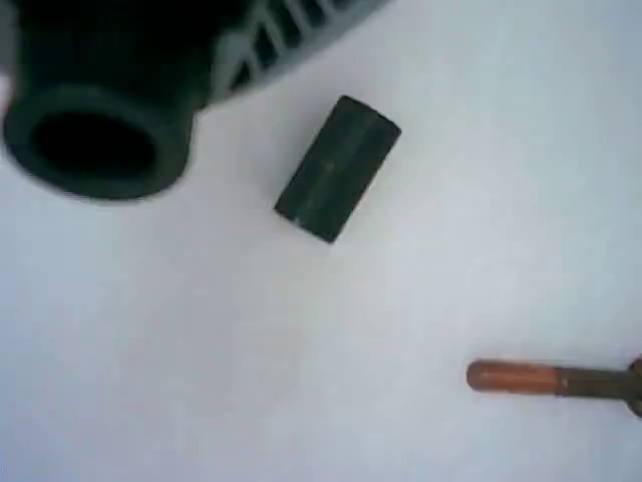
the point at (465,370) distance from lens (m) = 0.226
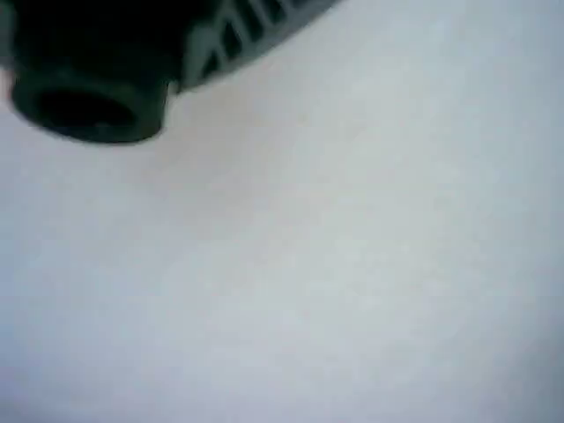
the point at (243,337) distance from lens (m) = 0.237
